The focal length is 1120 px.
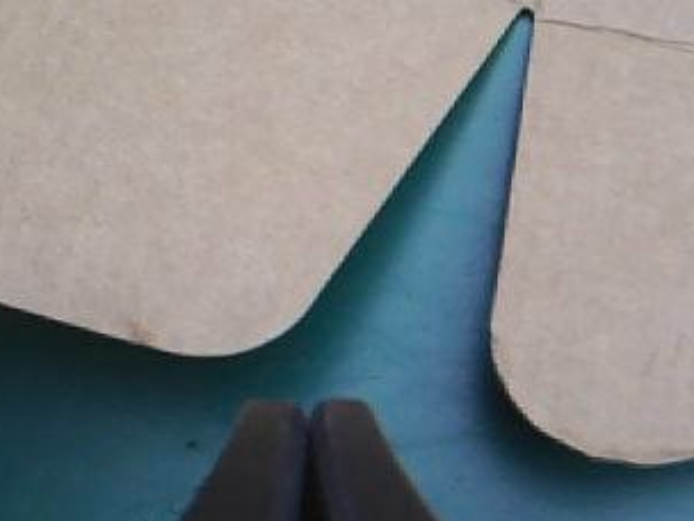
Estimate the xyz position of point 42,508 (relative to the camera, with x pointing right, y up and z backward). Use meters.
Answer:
(-0.054, -0.044, -0.201)

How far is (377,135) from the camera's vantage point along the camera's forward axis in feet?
0.70

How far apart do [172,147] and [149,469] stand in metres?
0.06

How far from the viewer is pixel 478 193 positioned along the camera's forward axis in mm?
217

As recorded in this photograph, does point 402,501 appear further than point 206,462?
No

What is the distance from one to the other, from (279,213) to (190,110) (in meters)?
0.03

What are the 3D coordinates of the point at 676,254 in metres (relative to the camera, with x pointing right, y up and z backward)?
(0.060, 0.001, -0.212)

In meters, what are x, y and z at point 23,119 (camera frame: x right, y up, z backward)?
(-0.060, 0.026, -0.207)

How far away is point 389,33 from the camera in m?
0.22

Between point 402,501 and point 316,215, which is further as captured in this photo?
point 316,215

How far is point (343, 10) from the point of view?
0.22 meters

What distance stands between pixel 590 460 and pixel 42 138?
114 mm

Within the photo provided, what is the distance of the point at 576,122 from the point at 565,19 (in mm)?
23

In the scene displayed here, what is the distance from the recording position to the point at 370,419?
0.377 feet

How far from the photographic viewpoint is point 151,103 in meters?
0.21

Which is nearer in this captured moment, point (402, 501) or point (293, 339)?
point (402, 501)

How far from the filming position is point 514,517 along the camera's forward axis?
199 mm

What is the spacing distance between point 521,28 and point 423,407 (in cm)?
8.0

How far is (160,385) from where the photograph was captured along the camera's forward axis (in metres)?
0.21

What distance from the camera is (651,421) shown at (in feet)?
0.66
